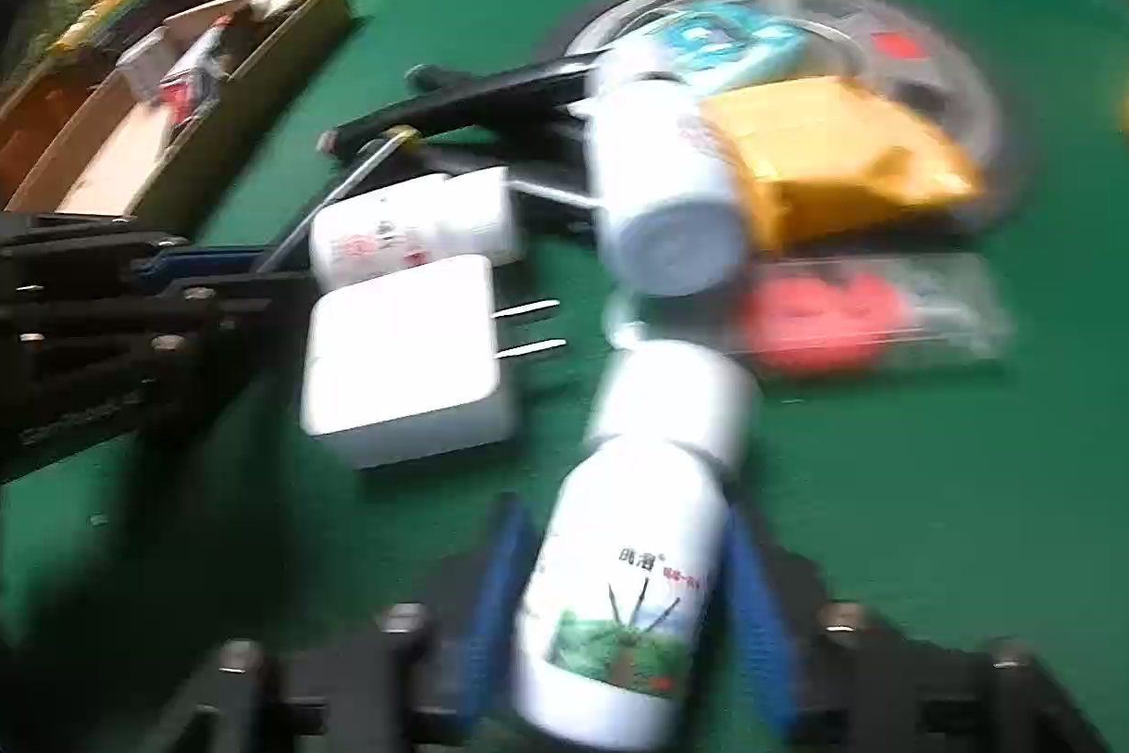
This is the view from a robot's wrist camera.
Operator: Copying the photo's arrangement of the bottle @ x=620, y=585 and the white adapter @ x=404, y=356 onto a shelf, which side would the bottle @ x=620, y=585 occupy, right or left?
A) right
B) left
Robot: A
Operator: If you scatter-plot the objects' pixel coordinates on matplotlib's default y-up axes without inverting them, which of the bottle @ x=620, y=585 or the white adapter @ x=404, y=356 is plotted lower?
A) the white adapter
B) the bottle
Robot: A
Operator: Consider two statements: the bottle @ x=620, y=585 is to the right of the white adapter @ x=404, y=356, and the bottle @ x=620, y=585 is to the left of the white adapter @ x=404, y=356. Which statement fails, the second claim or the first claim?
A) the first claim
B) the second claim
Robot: B
